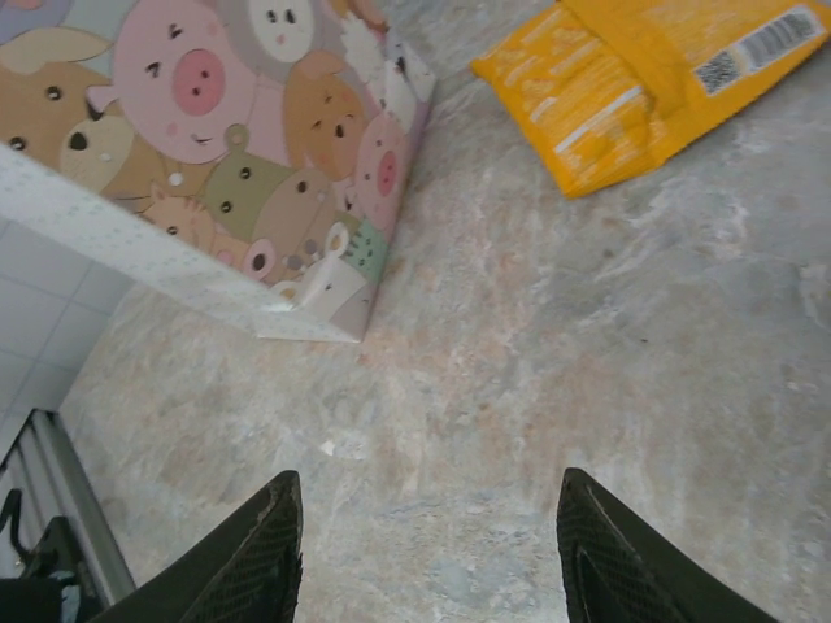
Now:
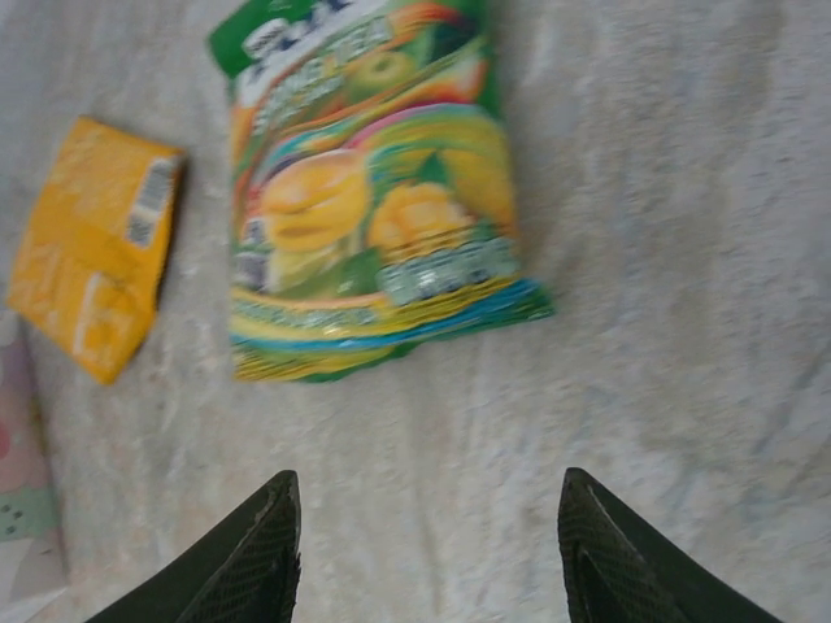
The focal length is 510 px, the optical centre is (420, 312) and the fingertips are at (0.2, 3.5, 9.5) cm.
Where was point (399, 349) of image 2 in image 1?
out of view
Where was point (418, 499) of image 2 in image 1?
out of view
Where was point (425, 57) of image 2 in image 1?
out of view
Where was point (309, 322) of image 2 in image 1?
out of view
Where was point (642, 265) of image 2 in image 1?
out of view
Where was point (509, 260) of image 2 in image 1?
out of view
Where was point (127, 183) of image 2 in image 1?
[743, 17]
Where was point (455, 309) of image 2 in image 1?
out of view
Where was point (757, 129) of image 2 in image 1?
out of view
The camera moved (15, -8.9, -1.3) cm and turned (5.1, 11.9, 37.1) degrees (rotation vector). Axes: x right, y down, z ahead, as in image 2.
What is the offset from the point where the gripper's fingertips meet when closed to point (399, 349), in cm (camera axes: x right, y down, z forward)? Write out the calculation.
Same point in image 1: out of view, so can't triangulate
Depth ≈ 16.7 cm
Right of the camera = (x - centre x) * depth / focal length = (399 - 420) * 16.7 / 510 = -0.7 cm
Down from the camera = (y - centre y) * depth / focal length = (349 - 312) * 16.7 / 510 = 1.2 cm
Offset = (right, down, depth) - fingertips = (-0.7, 1.2, 16.7) - (0.2, 3.5, 9.5) = (-0.9, -2.3, 7.2) cm
Between the fingers? no
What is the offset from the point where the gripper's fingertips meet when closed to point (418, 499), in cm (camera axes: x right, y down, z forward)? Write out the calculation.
Same point in image 1: out of view, so can't triangulate
Depth ≈ 17.2 cm
Right of the camera = (x - centre x) * depth / focal length = (418 - 420) * 17.2 / 510 = -0.1 cm
Down from the camera = (y - centre y) * depth / focal length = (499 - 312) * 17.2 / 510 = 6.3 cm
Offset = (right, down, depth) - fingertips = (-0.1, 6.3, 17.2) - (0.2, 3.5, 9.5) = (-0.3, 2.8, 7.7) cm
Between the fingers? no
